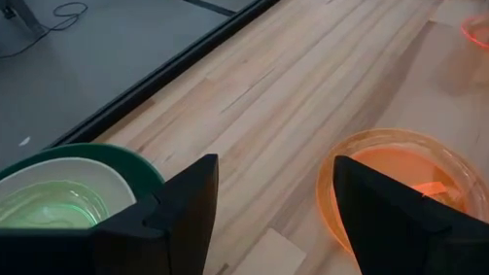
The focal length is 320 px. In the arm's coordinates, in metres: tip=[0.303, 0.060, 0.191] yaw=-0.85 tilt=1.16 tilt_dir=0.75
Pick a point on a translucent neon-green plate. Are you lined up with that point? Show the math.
Translucent neon-green plate: at (38, 208)
Going straight down, the gripper lands: below the picture
Error right in the picture ≈ -0.220 m
Error up in the picture ≈ 0.084 m
Picture right, in the arm's axes = (cos(yaw), sin(yaw)) = (cos(-0.85), sin(-0.85)) = (0.660, -0.751)
Picture up, in the arm's axes = (-sin(yaw), cos(yaw)) = (0.751, 0.660)
Move = error right * picture right + error up * picture up = -0.220 * (0.660, -0.751) + 0.084 * (0.751, 0.660) = (-0.082, 0.221) m
Target = tip + move = (0.303, 0.060) + (-0.082, 0.221) = (0.221, 0.281) m
Distance to move = sqrt((-0.082)^2 + 0.221^2) = 0.236 m
Lined up (within 0.02 m)? 0.236 >= 0.02, so no
